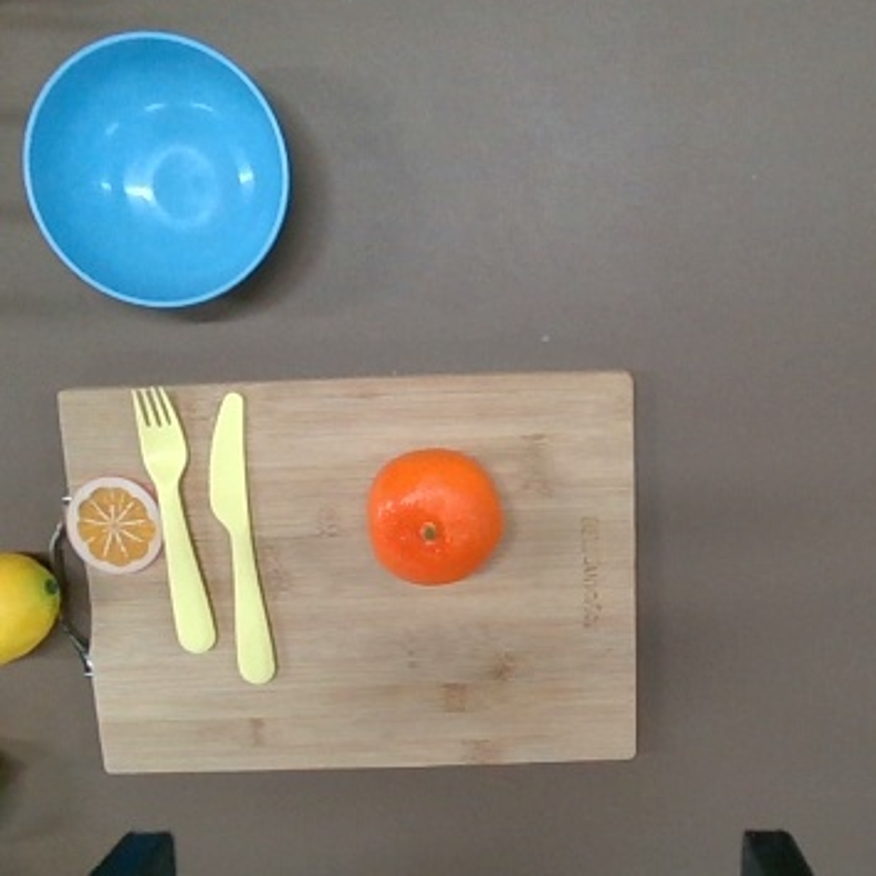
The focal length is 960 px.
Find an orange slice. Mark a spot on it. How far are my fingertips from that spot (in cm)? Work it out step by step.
Where the fingertips would meet: pixel (462, 853), depth ~ 16.4 cm
Orange slice: pixel (110, 518), depth ~ 55.6 cm
Ahead = object depth - fingertip depth = 55.6 - 16.4 = 39.2 cm
Right of the fingertips ~ -22.9 cm
Down from the fingertips ~ -4.6 cm
Straight-line distance = sqrt(ahead**2 + right**2 + down**2) = sqrt(39.2**2 + (-22.9)**2 + (-4.6)**2) = 45.6 cm
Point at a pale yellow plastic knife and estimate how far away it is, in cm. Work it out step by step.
Position in the image: (231, 493)
Opposite edges: (221, 405), (254, 680)
Apparent size = sqrt((254 - 221)**2 + (680 - 405)**2) = 277 px
True size ~ 16.6 cm
Distance = focal length * true size / apparent size = 960 * 16.6 / 277 = 57.5 cm
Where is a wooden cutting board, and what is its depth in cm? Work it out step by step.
Position in the image: (501, 666)
Opposite edges: (89, 580), (634, 565)
Apparent size = sqrt((634 - 89)**2 + (580 - 565)**2) = 545 px
True size ~ 32.3 cm
Distance = focal length * true size / apparent size = 960 * 32.3 / 545 = 56.9 cm
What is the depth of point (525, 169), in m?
0.537
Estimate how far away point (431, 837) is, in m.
0.611
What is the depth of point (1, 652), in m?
0.539
